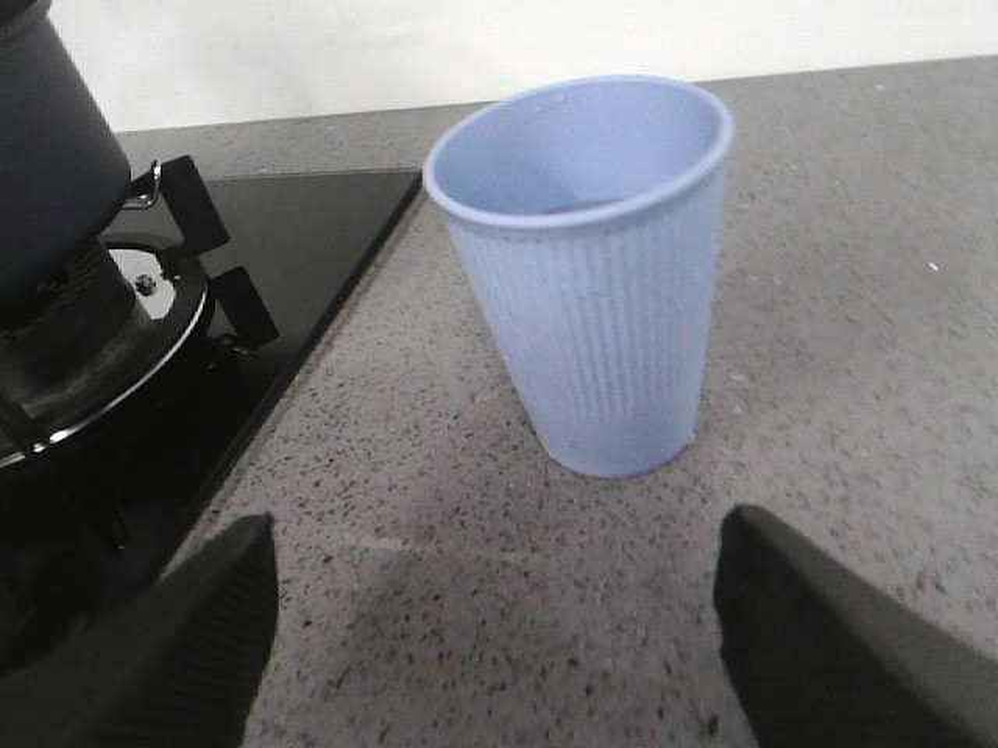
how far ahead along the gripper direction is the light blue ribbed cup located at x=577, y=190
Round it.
Approximately 16 centimeters
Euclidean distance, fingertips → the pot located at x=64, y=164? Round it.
Approximately 28 centimeters
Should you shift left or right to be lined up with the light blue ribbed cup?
Right
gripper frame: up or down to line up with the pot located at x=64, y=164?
Up
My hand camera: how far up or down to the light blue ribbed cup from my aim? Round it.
3 centimeters up
